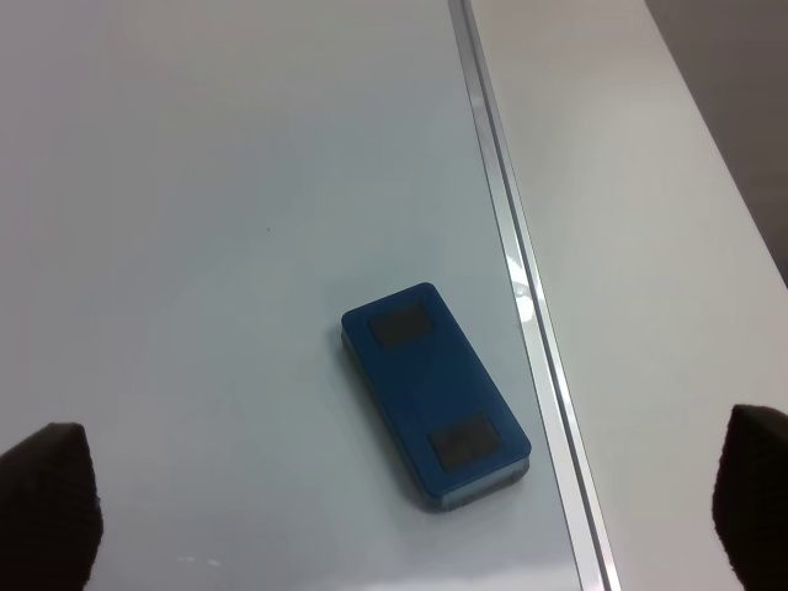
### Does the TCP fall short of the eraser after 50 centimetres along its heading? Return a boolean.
False

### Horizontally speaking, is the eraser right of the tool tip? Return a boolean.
True

